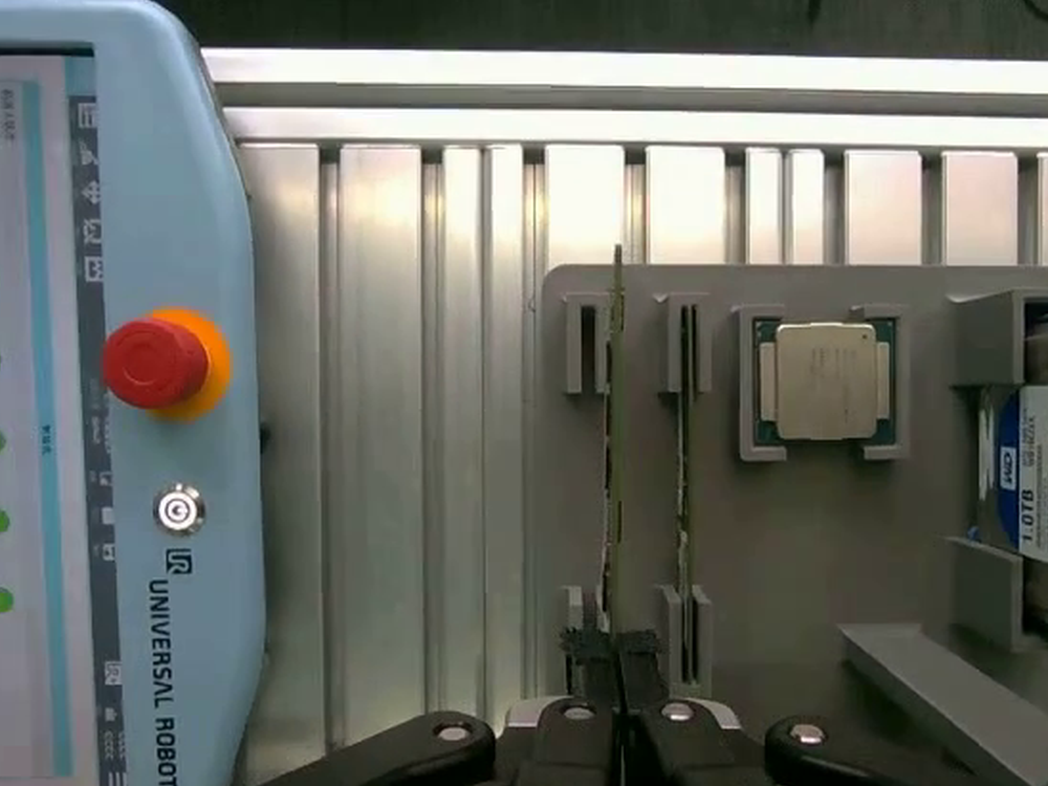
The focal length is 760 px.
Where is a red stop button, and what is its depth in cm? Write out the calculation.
Location: (157, 366)
Edges: (156, 320), (156, 408)
Apparent size = 408 - 320 = 88 px
True size: about 2.8 cm
Distance from the camera = focal length * true size / apparent size = 760 * 2.8 / 88 = 24.2 cm
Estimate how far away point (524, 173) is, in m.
0.299
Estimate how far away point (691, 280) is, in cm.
29.1
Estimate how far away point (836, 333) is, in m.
0.278
